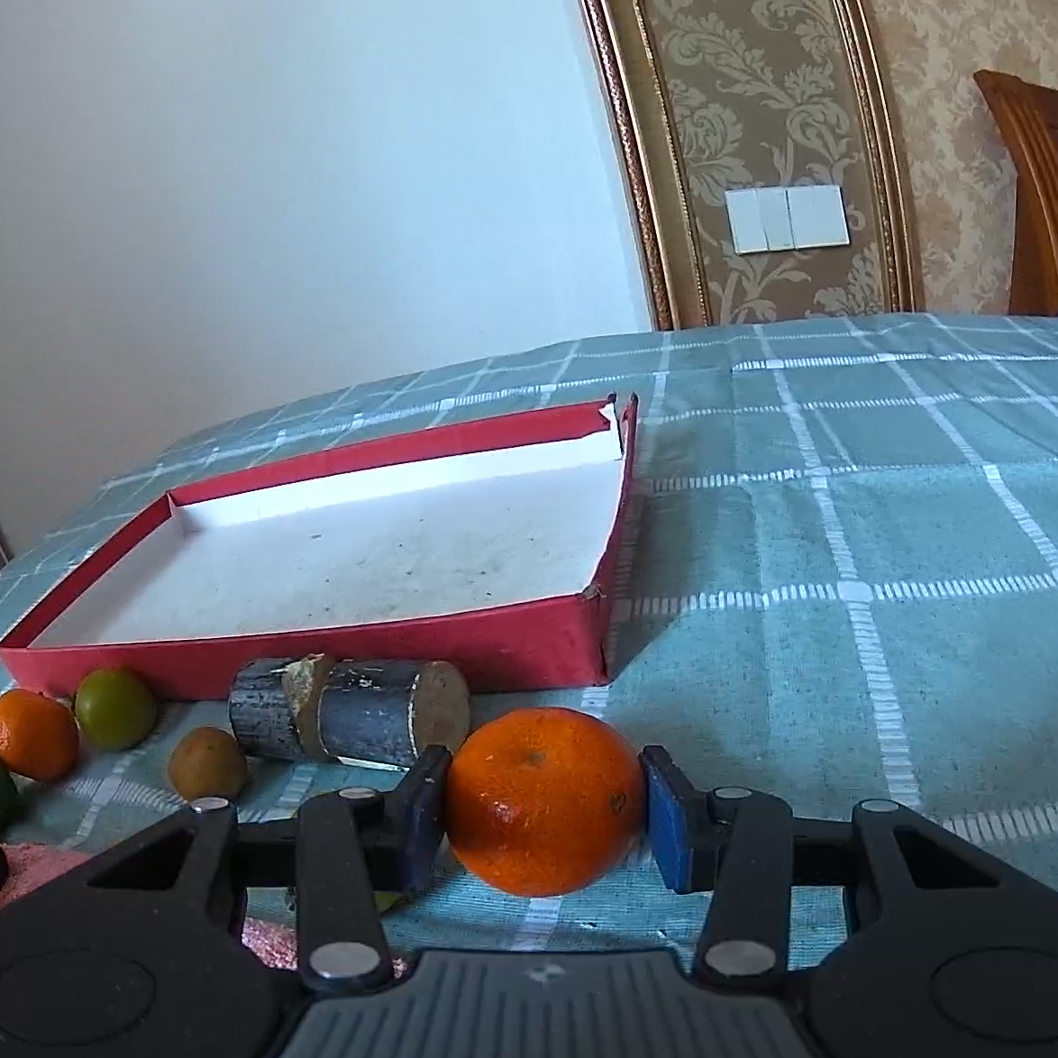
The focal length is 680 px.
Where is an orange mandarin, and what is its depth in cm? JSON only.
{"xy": [544, 800], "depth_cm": 11.6}
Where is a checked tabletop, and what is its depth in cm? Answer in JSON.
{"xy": [957, 560], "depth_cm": 22.1}
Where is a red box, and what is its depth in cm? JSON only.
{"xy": [389, 645], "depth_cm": 20.7}
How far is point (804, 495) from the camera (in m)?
0.284
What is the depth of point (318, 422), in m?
0.631
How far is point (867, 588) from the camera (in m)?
0.220
